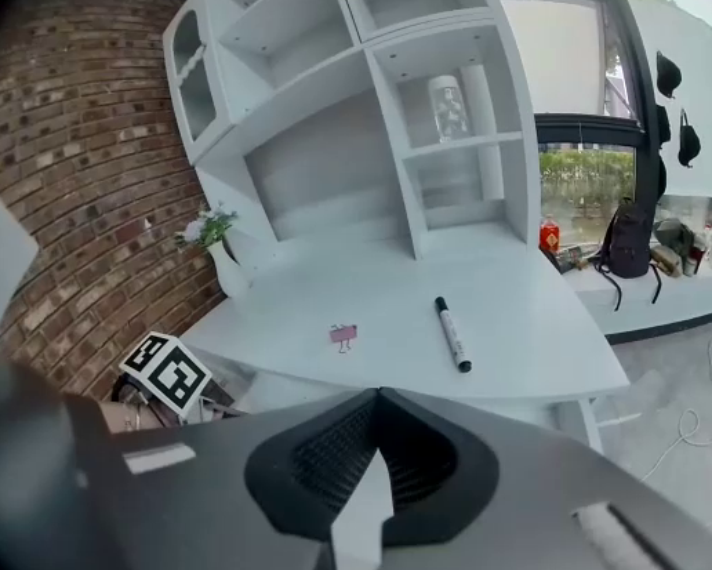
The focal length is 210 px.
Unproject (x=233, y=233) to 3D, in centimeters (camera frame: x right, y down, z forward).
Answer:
(-49.4, -20.4, 78.1)

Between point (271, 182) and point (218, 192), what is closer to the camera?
point (218, 192)

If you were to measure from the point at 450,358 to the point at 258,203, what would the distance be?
0.98 m

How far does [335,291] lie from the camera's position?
1.633 feet

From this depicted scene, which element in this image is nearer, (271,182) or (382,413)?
(382,413)

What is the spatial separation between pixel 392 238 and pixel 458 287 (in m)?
0.41

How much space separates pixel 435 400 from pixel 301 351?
11.78 inches

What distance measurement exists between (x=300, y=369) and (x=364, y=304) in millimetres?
173

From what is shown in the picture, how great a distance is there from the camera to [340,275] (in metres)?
0.57

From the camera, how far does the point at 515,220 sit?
1.446 feet

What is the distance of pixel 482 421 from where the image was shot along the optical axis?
6.4cm

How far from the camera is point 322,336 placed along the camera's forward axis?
0.37 meters

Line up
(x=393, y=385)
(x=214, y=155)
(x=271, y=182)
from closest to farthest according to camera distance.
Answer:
(x=393, y=385) < (x=214, y=155) < (x=271, y=182)

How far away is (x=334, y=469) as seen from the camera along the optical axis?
0.234ft

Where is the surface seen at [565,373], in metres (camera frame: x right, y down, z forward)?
(0.226, 0.098, 0.151)

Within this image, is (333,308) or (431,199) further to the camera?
(431,199)

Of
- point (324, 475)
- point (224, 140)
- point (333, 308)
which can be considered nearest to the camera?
point (324, 475)

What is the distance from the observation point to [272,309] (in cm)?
52.8

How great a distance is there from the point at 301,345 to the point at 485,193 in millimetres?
731

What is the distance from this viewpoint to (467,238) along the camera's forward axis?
523 millimetres

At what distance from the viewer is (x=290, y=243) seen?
3.085ft

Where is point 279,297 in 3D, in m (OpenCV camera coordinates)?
(-0.220, 0.035, 0.587)

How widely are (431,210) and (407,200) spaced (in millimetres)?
239
